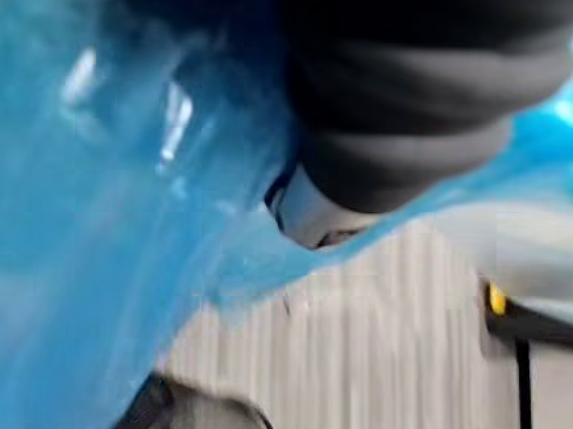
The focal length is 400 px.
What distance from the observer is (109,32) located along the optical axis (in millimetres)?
72

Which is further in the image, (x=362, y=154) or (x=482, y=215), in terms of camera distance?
(x=482, y=215)

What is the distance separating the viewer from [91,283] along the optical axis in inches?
5.15

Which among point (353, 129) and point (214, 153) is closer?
point (353, 129)

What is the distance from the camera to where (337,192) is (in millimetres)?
77

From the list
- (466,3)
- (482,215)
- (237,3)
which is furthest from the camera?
(482,215)

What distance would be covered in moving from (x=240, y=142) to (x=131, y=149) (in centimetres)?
2.4

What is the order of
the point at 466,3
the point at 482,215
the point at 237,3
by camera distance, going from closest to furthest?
the point at 466,3 → the point at 237,3 → the point at 482,215

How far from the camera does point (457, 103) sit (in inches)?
2.19

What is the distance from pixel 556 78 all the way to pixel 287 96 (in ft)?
0.132

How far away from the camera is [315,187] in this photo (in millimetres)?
79

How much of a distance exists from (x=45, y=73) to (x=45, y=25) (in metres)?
0.010

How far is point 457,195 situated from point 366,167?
43 mm

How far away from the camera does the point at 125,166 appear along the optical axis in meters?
0.086

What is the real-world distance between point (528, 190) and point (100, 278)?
0.405ft

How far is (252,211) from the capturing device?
10.0 cm

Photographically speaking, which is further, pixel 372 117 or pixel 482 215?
pixel 482 215

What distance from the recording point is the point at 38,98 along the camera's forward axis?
8.5 centimetres

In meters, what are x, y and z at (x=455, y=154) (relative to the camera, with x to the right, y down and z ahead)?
(0.026, -0.009, 0.064)

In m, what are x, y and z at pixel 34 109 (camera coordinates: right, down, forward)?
(-0.058, -0.024, 0.087)

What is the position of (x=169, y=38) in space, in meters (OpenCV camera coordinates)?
(-0.023, -0.034, 0.074)

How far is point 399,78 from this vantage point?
5.4cm
